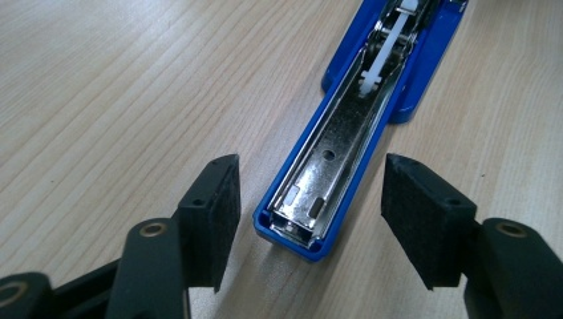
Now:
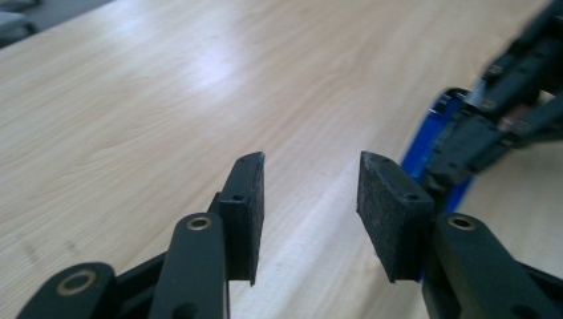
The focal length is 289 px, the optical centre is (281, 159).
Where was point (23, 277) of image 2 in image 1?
out of view
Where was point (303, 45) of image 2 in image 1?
out of view
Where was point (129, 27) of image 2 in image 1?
out of view
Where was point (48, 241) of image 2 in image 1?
out of view
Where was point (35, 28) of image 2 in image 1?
out of view
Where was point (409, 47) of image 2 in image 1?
out of view
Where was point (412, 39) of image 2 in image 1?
out of view
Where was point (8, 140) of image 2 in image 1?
out of view
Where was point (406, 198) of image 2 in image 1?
on the gripper
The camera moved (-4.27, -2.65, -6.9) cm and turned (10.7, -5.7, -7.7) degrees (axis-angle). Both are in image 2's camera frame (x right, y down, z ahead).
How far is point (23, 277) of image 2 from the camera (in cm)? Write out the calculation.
In image 1: out of view, so can't triangulate
Estimated depth ≈ 18.8 cm
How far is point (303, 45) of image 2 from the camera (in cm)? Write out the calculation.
In image 1: out of view, so can't triangulate
Estimated depth ≈ 33.9 cm
